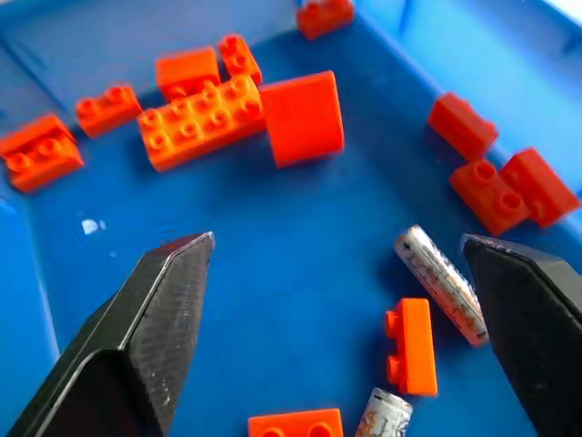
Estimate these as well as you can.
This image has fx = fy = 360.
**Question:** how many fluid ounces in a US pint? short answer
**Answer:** 16 fluid ounces

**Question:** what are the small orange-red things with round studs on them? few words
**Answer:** Toy building bricks

**Question:** If I drew a straight line from the battery at 440,283 to the spot at pixel 275,185, how long would it be? I need it in centimetres. Tell me briefly.
**Answer:** About 7.8 centimetres.

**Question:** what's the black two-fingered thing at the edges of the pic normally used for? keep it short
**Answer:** Gripping and picking up objects

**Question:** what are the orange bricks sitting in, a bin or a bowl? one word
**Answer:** Bin

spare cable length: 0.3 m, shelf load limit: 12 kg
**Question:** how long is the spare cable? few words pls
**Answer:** 0.3 m

